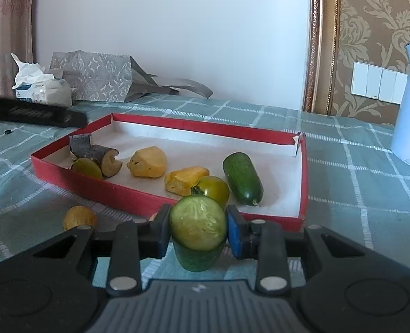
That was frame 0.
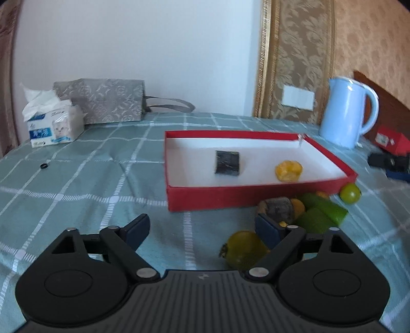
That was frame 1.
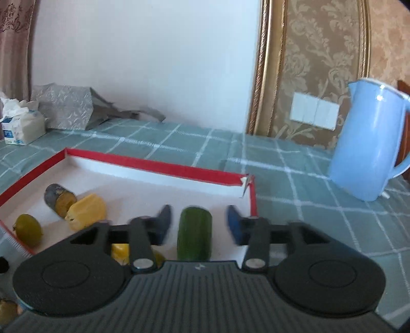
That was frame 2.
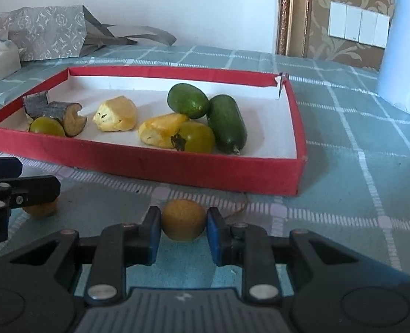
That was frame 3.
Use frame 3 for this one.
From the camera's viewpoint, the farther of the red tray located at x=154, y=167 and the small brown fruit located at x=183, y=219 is the red tray.
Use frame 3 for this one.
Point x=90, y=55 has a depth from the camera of 53.2cm.
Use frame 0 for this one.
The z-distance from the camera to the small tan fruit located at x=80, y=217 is 19.8cm.
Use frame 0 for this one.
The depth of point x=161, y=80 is 67.3cm.
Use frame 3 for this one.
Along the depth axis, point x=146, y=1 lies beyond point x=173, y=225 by 56.9cm.
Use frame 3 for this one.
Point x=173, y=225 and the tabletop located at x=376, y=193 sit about 18.7cm from each other.
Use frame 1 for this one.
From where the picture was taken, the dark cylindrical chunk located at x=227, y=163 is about 26.5cm away.
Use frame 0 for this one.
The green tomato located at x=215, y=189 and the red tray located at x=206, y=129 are 16.5cm apart.
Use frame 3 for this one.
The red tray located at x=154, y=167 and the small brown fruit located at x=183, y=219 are 7.9cm apart.
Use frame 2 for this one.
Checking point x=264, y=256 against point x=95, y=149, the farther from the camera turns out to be point x=95, y=149.
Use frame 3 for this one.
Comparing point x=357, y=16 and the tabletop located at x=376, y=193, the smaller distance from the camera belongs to the tabletop located at x=376, y=193.
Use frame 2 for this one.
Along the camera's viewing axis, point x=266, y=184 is 30.7cm out.
